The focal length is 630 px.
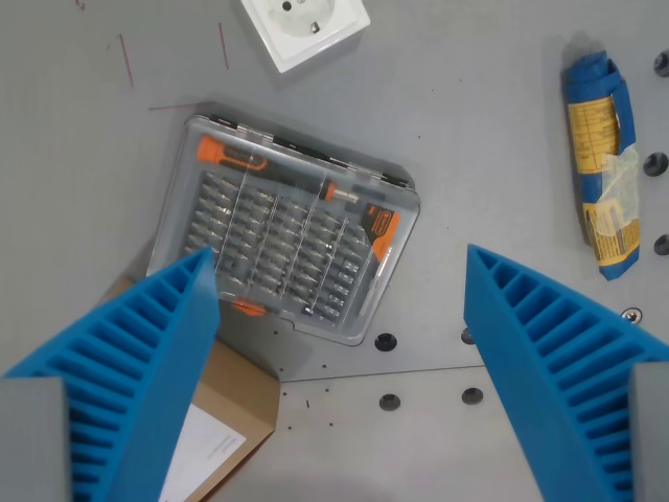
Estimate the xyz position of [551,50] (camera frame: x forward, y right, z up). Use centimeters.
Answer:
(42.0, 14.1, 13.7)

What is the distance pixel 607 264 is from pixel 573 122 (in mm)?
104

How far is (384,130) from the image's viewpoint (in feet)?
1.449

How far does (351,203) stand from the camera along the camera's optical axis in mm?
442

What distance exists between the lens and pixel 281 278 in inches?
18.41

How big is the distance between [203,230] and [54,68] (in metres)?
0.144

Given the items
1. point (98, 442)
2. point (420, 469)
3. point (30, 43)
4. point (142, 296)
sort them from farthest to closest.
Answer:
point (420, 469), point (30, 43), point (142, 296), point (98, 442)

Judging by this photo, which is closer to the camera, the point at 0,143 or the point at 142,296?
the point at 142,296

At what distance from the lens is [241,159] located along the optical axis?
429mm

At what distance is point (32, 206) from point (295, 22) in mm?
238

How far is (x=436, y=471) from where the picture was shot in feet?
1.879

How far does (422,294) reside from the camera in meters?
0.497

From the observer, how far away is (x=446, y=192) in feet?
1.514

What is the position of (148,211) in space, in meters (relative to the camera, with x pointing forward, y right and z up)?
(0.467, -0.139, 0.034)

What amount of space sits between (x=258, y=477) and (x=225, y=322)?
0.537ft

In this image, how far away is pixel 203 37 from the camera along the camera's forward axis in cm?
41.6

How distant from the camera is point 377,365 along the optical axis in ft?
1.723

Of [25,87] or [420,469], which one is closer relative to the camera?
[25,87]

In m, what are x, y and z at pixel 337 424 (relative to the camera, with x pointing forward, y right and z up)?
(0.549, -0.001, -0.144)

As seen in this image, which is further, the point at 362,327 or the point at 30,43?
the point at 362,327

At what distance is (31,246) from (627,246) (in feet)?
1.421

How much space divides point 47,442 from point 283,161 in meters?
0.358

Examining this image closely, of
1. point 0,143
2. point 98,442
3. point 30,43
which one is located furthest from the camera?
point 0,143
